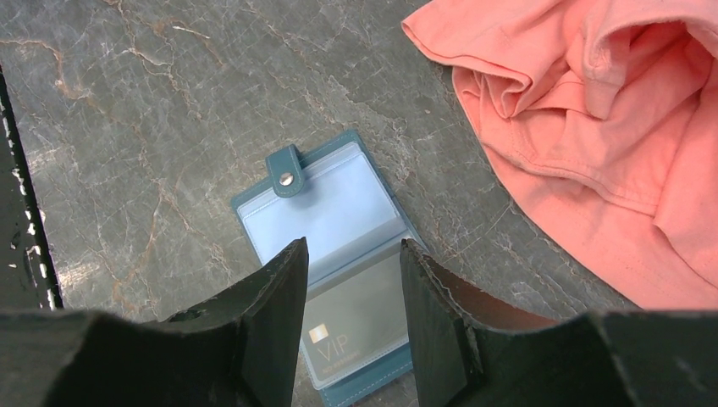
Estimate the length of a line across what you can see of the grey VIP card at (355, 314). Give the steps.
True size ≈ 5.0 cm
Edge pixels: (339, 284), (379, 356)
Apparent size = √((379 − 339)² + (356 − 284)²) = 82 px
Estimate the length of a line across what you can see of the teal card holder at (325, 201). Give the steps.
True size ≈ 16.2 cm
Edge pixels: (290, 145), (396, 378)
Apparent size = √((396 − 290)² + (378 − 145)²) = 256 px
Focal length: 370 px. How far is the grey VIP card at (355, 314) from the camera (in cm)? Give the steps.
Depth = focal length × true size ÷ apparent size = 370 × 5.0 ÷ 82 = 22.6 cm
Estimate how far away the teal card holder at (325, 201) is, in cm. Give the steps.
Depth = focal length × true size ÷ apparent size = 370 × 16.2 ÷ 256 = 23.4 cm
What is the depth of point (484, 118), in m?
0.248
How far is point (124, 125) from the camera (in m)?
0.284
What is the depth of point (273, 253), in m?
0.245
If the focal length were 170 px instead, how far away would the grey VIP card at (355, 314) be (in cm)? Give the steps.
Depth = focal length × true size ÷ apparent size = 170 × 5.0 ÷ 82 = 10.4 cm
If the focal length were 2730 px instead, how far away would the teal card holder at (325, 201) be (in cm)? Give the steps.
Depth = focal length × true size ÷ apparent size = 2730 × 16.2 ÷ 256 = 172.8 cm
